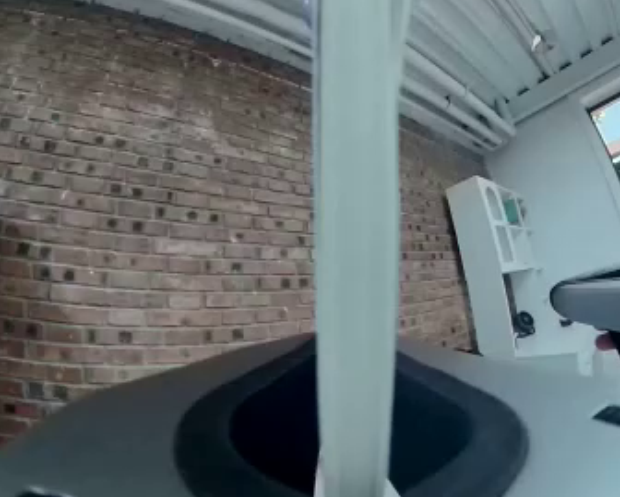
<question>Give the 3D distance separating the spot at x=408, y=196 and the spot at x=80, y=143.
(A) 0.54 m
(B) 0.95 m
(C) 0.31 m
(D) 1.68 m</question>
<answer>(D) 1.68 m</answer>
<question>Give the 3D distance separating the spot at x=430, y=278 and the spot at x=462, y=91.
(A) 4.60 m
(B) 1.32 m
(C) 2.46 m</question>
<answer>(B) 1.32 m</answer>
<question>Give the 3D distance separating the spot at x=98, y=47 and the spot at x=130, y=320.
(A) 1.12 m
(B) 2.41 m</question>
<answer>(A) 1.12 m</answer>
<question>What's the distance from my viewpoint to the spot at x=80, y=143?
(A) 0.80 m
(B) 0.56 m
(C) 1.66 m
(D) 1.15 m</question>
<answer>(A) 0.80 m</answer>
